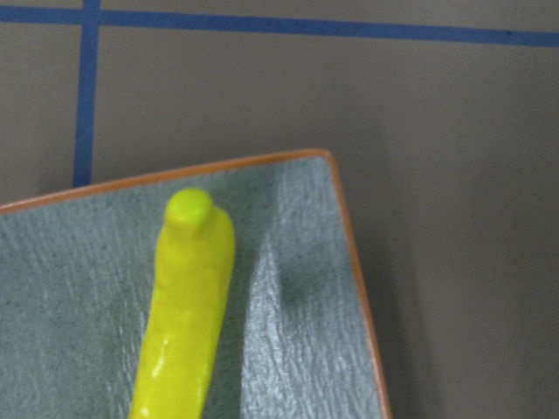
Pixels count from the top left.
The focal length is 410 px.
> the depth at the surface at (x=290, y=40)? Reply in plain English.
I'd say 25.6 centimetres.
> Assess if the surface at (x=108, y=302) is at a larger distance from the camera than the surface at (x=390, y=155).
No.
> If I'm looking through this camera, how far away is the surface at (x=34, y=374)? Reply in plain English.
I'd estimate 19.1 centimetres.
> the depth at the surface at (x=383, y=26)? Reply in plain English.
Estimated at 26.5 centimetres.
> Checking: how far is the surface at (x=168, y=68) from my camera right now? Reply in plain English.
It's roughly 24.5 centimetres from the lens.
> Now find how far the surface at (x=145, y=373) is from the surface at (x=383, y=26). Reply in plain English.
Approximately 24.5 centimetres.
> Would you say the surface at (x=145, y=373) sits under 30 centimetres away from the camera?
Yes.
